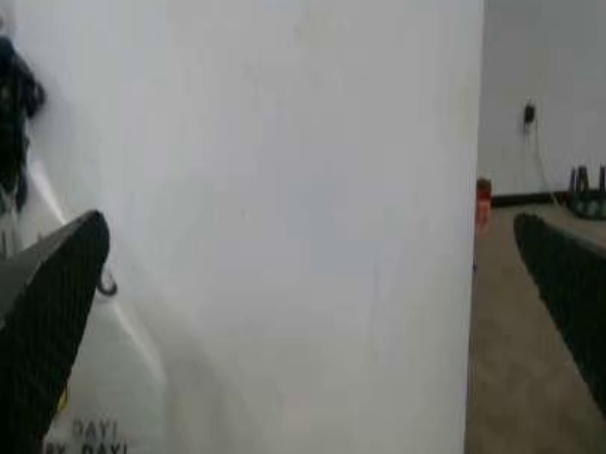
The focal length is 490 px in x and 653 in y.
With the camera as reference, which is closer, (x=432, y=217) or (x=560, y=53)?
(x=432, y=217)

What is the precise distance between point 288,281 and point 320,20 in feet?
0.698

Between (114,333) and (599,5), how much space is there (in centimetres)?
299.2

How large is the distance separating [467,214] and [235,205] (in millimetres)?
266

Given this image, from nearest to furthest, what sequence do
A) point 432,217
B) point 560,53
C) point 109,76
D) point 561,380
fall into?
point 109,76
point 432,217
point 561,380
point 560,53

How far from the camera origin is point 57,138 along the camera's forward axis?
47.2 centimetres

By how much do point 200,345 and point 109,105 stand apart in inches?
8.56

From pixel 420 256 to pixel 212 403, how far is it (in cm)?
26.9

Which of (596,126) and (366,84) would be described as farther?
(596,126)

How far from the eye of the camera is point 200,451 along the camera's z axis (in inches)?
21.78

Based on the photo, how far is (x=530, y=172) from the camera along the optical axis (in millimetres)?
2817

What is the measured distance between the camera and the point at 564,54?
2.715m

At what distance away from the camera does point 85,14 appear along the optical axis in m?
0.459

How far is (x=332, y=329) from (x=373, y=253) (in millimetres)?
81

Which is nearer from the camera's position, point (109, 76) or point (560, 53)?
point (109, 76)

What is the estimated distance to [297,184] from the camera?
1.729 ft

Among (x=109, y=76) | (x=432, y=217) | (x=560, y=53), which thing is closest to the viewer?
(x=109, y=76)

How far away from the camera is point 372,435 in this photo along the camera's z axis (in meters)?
0.593

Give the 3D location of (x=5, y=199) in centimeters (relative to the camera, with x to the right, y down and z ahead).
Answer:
(-29.6, -2.0, 45.2)

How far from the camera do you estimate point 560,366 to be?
4.487 ft

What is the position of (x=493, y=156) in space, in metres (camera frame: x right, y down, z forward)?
(1.043, -0.295, 2.772)

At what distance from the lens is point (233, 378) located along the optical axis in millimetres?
547

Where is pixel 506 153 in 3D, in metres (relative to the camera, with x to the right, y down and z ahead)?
(1.118, -0.308, 2.780)
